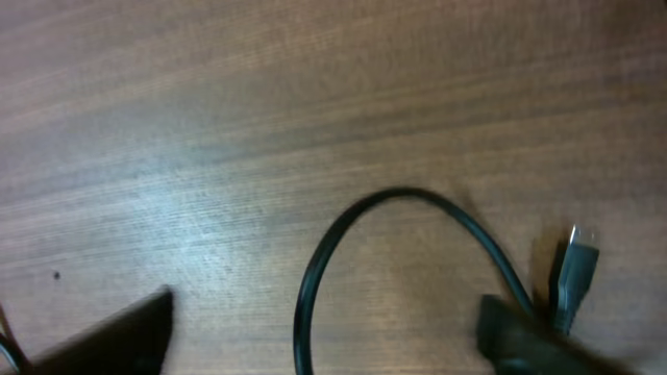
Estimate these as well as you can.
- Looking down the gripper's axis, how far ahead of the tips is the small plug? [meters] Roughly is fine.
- around 0.05 meters
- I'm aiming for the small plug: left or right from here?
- right
